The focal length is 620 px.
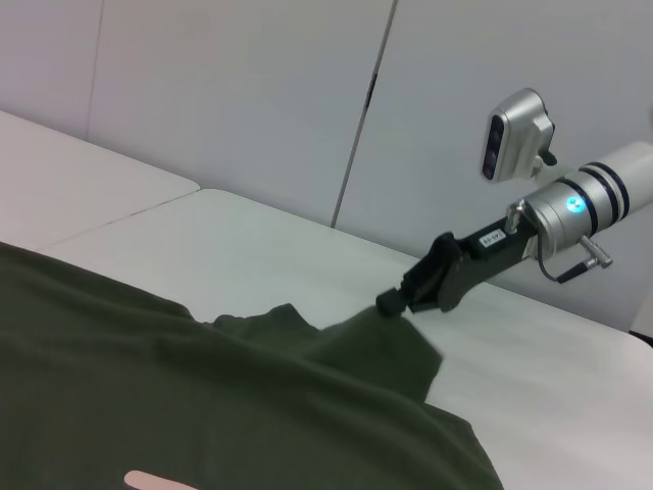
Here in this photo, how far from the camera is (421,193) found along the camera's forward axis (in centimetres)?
79.4

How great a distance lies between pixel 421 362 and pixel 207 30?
1.762ft

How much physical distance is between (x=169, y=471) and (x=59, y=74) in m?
0.723

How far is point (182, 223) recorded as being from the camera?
699 mm

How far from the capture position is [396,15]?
2.438 ft

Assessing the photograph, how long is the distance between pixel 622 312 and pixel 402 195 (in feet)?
0.999

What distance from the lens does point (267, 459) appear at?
1.215 feet

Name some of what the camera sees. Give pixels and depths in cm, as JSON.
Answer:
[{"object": "grey wall", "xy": [256, 92], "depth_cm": 81.8}]

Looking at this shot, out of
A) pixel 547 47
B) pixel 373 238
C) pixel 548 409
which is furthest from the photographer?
pixel 373 238

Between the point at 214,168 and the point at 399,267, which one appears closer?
the point at 399,267

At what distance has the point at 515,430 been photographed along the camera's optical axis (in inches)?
18.95

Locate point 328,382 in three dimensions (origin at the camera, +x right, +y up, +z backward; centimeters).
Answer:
(0.6, -9.4, -43.9)

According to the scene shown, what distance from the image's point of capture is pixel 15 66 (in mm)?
909

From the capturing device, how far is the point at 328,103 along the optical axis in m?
0.795

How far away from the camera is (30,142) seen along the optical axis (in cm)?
82.3

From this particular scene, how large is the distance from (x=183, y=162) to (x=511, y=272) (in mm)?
469

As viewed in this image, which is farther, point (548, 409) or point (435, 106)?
point (435, 106)

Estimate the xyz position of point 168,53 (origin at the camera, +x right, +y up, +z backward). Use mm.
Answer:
(-202, 262, -839)
